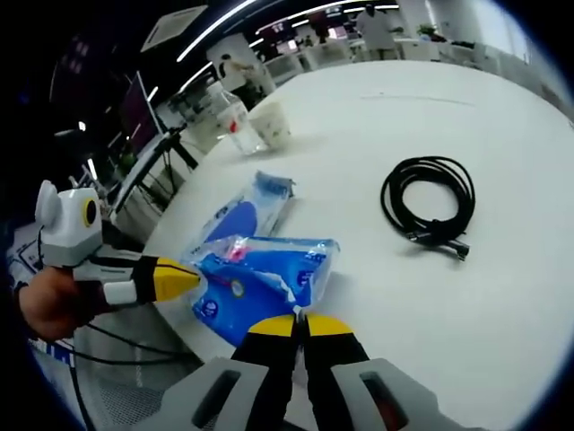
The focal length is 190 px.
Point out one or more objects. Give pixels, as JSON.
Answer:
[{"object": "glossy black coiled cable", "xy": [429, 204]}]

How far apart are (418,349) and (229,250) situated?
7.66 inches

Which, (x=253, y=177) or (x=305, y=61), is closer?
(x=253, y=177)

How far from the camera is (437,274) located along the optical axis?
0.128m

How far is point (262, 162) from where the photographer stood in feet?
1.134

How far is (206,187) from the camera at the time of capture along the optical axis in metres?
0.395

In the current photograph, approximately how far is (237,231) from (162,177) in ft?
5.854

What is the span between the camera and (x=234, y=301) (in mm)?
152

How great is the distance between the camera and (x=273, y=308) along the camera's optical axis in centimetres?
12.7

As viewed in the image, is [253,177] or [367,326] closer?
[367,326]

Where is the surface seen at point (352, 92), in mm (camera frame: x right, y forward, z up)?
(155, 411, 361)

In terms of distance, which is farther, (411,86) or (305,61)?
(305,61)

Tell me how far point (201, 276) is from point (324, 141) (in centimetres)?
27.9

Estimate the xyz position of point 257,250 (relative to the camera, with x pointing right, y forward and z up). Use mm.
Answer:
(-34, 169, -24)

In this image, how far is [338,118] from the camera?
337mm

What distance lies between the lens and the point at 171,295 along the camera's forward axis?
0.140 metres

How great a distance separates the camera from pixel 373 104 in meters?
0.328

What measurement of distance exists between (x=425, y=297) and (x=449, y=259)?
43mm
